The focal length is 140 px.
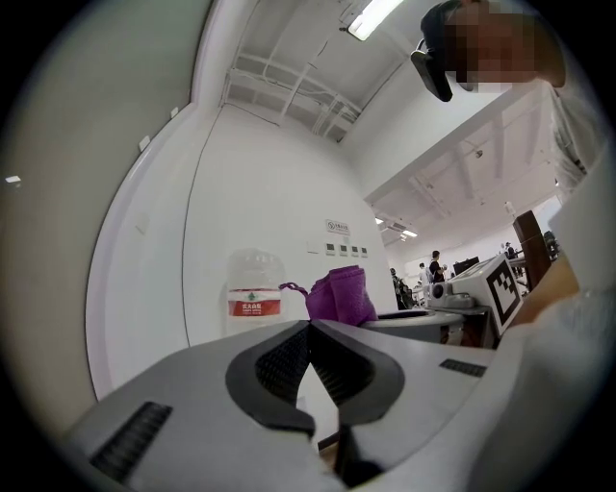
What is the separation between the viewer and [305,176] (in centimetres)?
127.4

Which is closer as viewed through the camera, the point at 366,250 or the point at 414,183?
the point at 366,250

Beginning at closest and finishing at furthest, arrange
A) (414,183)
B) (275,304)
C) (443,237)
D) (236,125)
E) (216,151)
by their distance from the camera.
1. (275,304)
2. (216,151)
3. (236,125)
4. (414,183)
5. (443,237)

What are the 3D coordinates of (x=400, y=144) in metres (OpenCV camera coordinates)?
(0.987, -1.081, 1.211)

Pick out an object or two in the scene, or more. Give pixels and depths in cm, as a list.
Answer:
- cloth [340, 294]: 12.8 cm
- bottle [253, 300]: 48.9 cm

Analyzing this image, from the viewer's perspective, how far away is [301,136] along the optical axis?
60.76 inches

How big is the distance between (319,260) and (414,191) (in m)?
3.684

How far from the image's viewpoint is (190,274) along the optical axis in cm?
58.7

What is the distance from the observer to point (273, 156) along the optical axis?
46.06 inches

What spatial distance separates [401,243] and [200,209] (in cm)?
627.2

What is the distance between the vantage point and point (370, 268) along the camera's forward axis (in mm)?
1247

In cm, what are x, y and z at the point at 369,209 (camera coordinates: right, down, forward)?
(71.8, -42.3, 162.0)

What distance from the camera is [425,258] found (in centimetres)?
468.9

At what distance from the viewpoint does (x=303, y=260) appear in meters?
0.940

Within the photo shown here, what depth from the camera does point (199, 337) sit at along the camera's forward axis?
508 millimetres

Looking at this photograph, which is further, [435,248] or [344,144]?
[435,248]

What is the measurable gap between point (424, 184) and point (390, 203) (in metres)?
1.011

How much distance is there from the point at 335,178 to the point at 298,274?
1.176 metres
